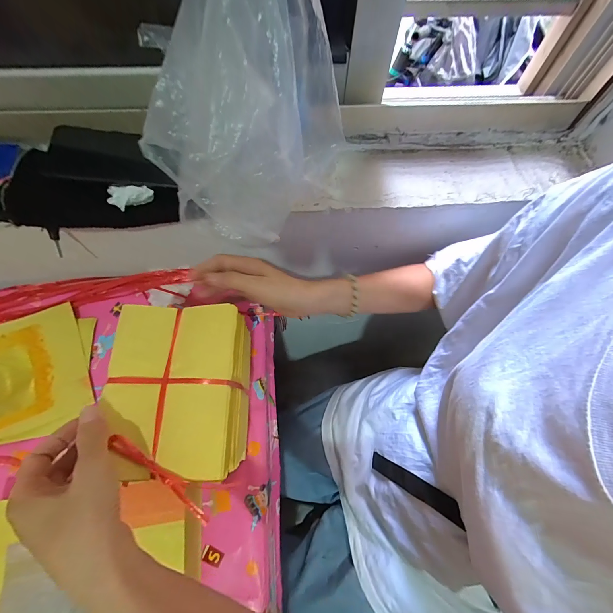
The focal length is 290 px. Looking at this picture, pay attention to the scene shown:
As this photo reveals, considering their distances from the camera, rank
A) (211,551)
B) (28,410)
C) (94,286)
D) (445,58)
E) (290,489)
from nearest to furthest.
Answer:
(211,551), (28,410), (94,286), (290,489), (445,58)

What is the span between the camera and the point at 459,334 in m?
0.348

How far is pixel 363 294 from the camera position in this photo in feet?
1.241

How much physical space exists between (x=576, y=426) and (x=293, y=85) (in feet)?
0.990

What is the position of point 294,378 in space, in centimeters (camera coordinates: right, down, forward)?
(-4.6, 27.2, 111.6)

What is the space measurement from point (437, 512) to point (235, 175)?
17.58 inches

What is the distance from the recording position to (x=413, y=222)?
1.351 feet

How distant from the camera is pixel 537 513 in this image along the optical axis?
0.191 meters

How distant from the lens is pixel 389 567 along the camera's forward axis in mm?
430

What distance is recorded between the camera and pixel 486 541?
0.727ft

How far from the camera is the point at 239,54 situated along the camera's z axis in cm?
20.9

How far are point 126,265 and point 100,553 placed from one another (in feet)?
1.237

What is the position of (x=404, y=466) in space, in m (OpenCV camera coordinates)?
(0.136, 0.223, 0.410)

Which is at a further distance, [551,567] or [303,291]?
[303,291]

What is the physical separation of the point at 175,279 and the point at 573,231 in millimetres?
466

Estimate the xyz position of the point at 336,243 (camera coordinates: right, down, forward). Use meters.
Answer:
(0.045, -0.094, 0.437)

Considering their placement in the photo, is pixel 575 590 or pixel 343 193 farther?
pixel 343 193

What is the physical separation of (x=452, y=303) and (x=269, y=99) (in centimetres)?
30.1

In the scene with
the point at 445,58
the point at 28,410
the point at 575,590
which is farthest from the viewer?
the point at 445,58

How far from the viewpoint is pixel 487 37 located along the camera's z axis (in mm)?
970

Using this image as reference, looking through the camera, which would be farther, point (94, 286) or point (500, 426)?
point (94, 286)

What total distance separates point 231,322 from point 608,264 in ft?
0.978

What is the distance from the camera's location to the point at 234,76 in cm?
21.5
